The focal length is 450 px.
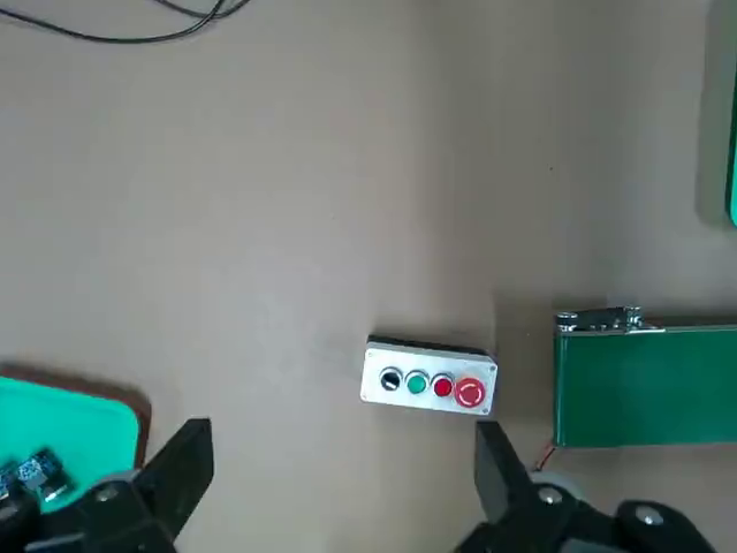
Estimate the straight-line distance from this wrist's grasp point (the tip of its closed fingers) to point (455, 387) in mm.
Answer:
435

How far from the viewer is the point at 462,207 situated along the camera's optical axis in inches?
24.09

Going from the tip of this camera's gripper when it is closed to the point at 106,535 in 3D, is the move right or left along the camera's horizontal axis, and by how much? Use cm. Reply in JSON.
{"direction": "left", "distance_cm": 3.9}

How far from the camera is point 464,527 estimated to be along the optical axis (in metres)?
0.674

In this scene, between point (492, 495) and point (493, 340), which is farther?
point (493, 340)

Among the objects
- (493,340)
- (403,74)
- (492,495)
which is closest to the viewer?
(492,495)

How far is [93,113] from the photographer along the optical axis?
59.9cm

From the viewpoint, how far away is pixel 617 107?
592 millimetres

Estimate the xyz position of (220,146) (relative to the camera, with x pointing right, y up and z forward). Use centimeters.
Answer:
(-20.3, 18.4, 60.4)

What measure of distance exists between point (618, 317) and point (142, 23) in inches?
29.14

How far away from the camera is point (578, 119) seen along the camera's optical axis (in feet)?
1.951

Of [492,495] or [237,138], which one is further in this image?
[237,138]

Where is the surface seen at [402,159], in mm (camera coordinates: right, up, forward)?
(43, 167, 604)

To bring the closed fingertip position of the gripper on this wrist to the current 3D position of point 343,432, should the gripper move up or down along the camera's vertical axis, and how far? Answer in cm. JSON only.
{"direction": "down", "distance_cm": 17.0}

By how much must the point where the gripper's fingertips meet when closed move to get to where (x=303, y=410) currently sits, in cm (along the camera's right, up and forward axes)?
(-9.0, -13.6, 49.7)

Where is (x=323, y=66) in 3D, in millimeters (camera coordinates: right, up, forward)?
(-63, 287, 589)

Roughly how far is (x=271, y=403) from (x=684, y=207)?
0.643 meters

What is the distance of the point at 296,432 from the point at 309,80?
49.5 cm

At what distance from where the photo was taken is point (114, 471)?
65.7cm

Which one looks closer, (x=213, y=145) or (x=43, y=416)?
(x=213, y=145)

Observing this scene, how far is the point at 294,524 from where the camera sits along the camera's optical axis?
26.63 inches

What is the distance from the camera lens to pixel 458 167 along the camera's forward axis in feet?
1.984

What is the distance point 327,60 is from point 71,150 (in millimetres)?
370

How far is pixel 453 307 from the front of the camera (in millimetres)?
630

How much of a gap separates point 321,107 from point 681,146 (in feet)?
1.599

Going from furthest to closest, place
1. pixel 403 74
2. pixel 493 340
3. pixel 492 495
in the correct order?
pixel 493 340
pixel 403 74
pixel 492 495
